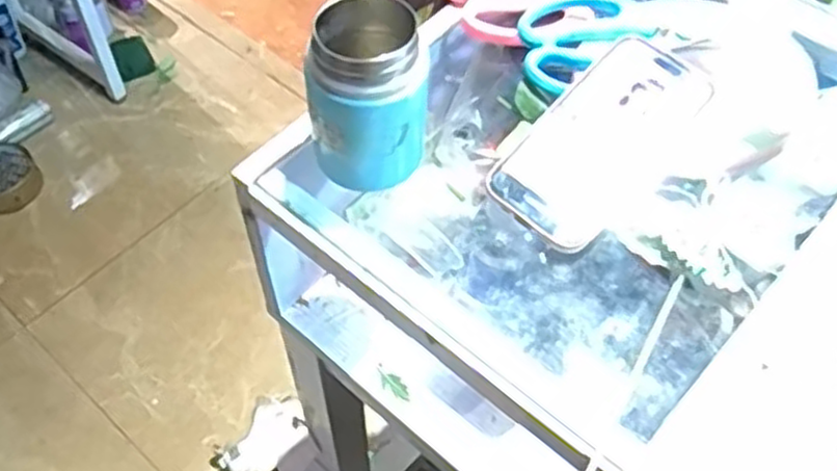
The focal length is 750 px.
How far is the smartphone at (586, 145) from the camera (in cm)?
46.4
